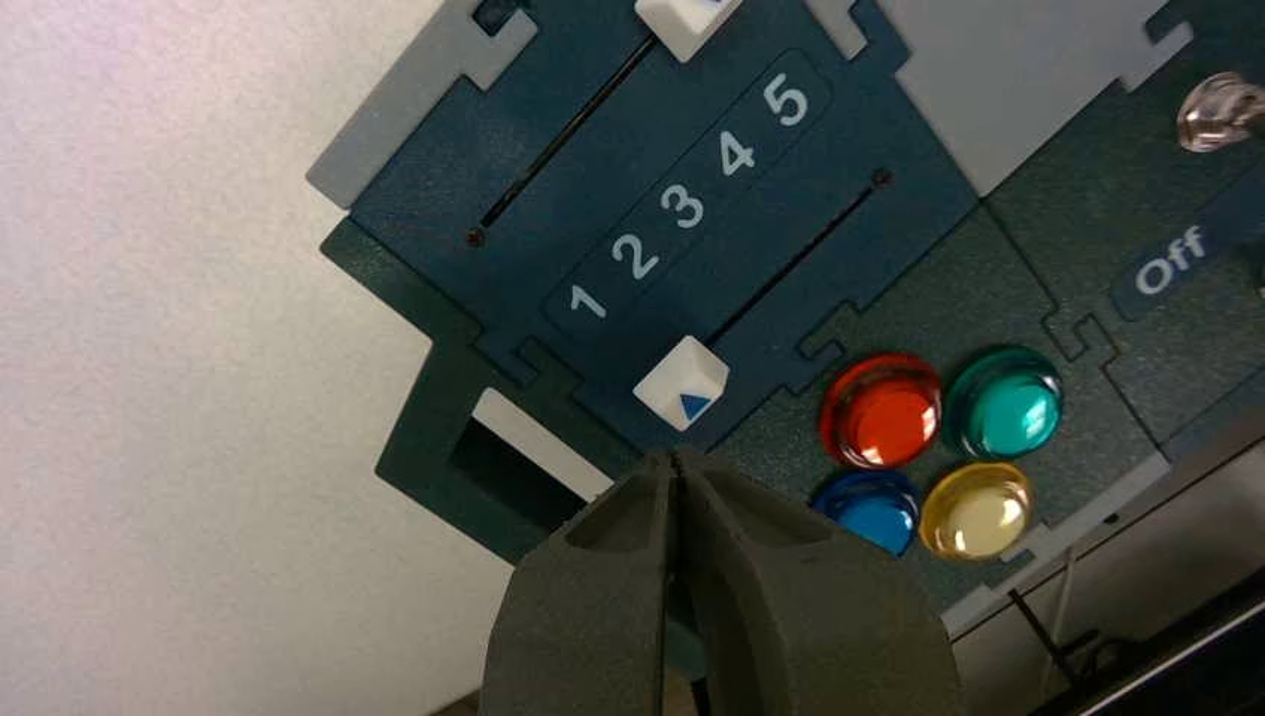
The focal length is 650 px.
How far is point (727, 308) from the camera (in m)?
0.151
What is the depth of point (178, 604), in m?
0.270
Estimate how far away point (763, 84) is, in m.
0.132
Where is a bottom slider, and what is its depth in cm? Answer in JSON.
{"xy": [682, 384], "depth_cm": 14.2}
